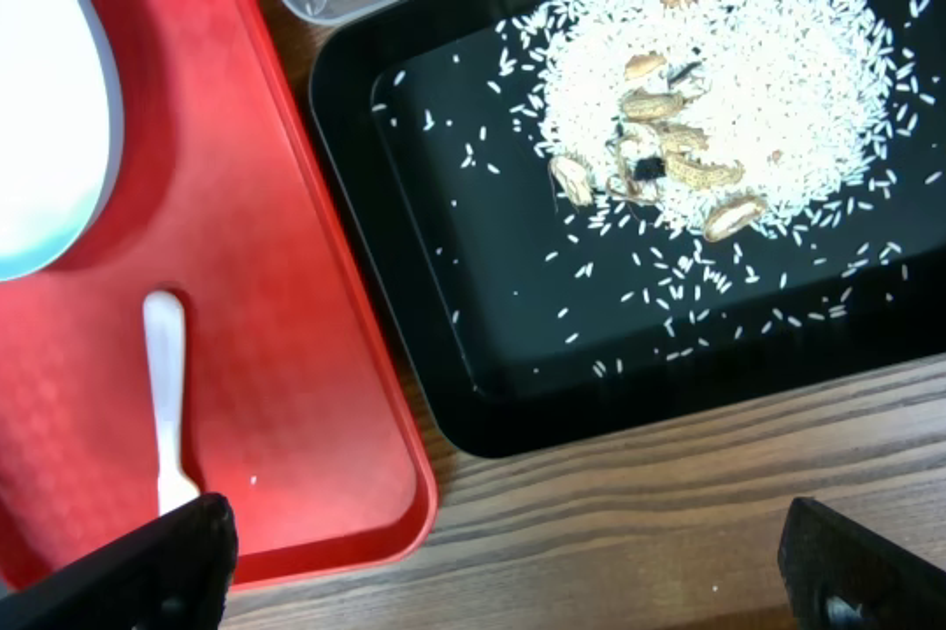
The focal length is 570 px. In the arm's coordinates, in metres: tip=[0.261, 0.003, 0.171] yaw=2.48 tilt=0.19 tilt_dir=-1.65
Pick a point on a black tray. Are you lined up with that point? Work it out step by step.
Black tray: pixel (455, 229)
Where the gripper would land: (548, 287)
Gap right in the image: about -0.044 m
Gap up in the image: about 0.026 m
Image right, in the arm's axes = (cos(yaw), sin(yaw)) = (cos(2.48), sin(2.48)) = (-0.789, 0.614)
Image up, in the arm's axes = (-sin(yaw), cos(yaw)) = (-0.614, -0.789)
Move = gap right * image right + gap up * image up = -0.044 * (-0.789, 0.614) + 0.026 * (-0.614, -0.789) = (0.019, -0.048) m
Target = tip + move = (0.261, 0.003) + (0.019, -0.048) = (0.280, -0.045) m
Length of the move = sqrt(0.019^2 + (-0.048)^2) = 0.052 m
Lined up (within 0.02 m)? 0.052 >= 0.02, so no
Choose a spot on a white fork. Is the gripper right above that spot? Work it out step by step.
White fork: pixel (164, 313)
Where the gripper would land: (548, 287)
Gap right in the image: about -0.195 m
Gap up in the image: about -0.019 m
Image right, in the arm's axes = (cos(yaw), sin(yaw)) = (cos(2.48), sin(2.48)) = (-0.789, 0.614)
Image up, in the arm's axes = (-sin(yaw), cos(yaw)) = (-0.614, -0.789)
Move = gap right * image right + gap up * image up = -0.195 * (-0.789, 0.614) + (-0.019) * (-0.614, -0.789) = (0.166, -0.105) m
Target = tip + move = (0.261, 0.003) + (0.166, -0.105) = (0.427, -0.102) m
Length of the move = sqrt(0.166^2 + (-0.105)^2) = 0.196 m
Lined up (within 0.02 m)? 0.196 >= 0.02, so no
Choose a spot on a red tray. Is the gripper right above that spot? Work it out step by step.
Red tray: pixel (218, 229)
Where the gripper would land: (548, 287)
Gap right in the image: about -0.163 m
Gap up in the image: about 0.024 m
Image right, in the arm's axes = (cos(yaw), sin(yaw)) = (cos(2.48), sin(2.48)) = (-0.789, 0.614)
Image up, in the arm's axes = (-sin(yaw), cos(yaw)) = (-0.614, -0.789)
Move = gap right * image right + gap up * image up = -0.163 * (-0.789, 0.614) + 0.024 * (-0.614, -0.789) = (0.114, -0.119) m
Target = tip + move = (0.261, 0.003) + (0.114, -0.119) = (0.375, -0.116) m
Length of the move = sqrt(0.114^2 + (-0.119)^2) = 0.165 m
Lined up (within 0.02 m)? 0.165 >= 0.02, so no
